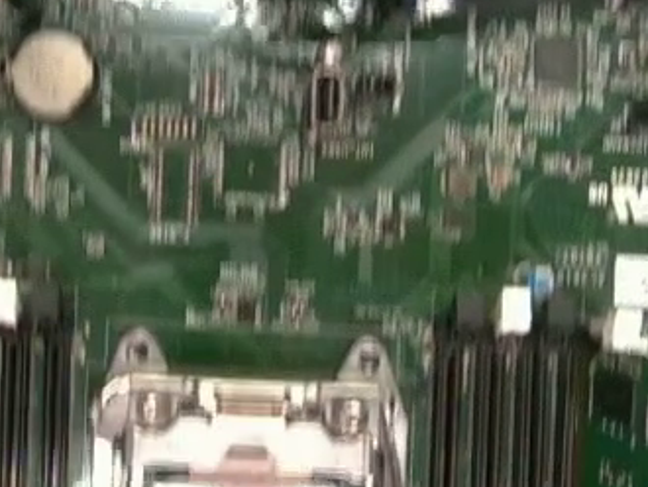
Q1. From the camera, how far is the cpu cover at (x=248, y=403)? It may not be in the frame, in which case answer "absent".
A1. 18.4cm

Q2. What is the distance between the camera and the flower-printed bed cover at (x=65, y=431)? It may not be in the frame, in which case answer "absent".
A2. absent

